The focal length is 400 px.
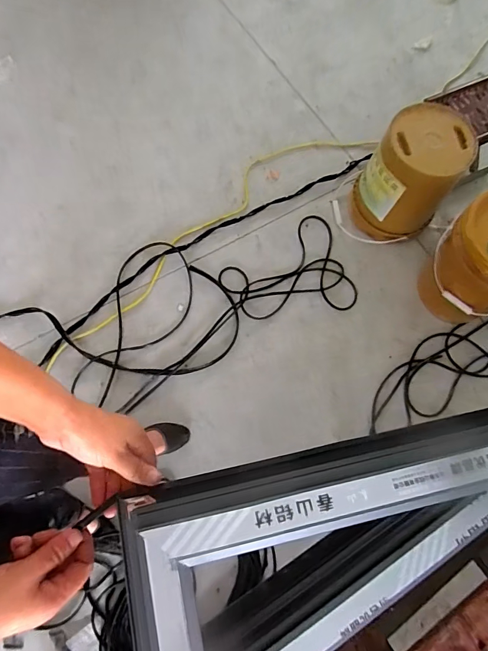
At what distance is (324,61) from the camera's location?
1.748 metres

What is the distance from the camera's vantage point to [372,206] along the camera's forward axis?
1.379 meters

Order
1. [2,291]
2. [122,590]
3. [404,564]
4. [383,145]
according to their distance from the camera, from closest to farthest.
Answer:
[404,564], [122,590], [383,145], [2,291]

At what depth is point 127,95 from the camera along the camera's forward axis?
5.846ft

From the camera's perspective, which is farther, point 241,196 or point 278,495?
point 241,196

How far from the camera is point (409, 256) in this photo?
56.92 inches

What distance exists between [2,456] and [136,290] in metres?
0.951

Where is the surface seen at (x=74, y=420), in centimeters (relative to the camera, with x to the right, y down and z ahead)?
(-15.5, 8.7, 35.8)

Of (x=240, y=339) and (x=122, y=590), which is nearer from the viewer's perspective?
(x=122, y=590)

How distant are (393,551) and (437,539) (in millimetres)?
47

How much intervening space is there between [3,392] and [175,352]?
0.978m

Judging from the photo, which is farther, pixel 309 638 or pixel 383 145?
pixel 383 145

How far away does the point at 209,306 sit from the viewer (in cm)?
137.4

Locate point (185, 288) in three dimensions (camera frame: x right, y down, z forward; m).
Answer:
(-0.208, -0.130, 1.404)

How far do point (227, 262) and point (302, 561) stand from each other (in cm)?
110.3

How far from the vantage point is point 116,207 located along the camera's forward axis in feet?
5.022

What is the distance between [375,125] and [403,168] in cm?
50.4

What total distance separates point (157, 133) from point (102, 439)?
1591mm

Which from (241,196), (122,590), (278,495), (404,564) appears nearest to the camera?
(278,495)

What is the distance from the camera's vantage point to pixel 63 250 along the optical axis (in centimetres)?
143.6

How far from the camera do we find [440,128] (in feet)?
3.936

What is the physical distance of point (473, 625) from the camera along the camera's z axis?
45.2 centimetres

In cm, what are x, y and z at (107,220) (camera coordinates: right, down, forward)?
(-51.4, -39.2, 150.5)
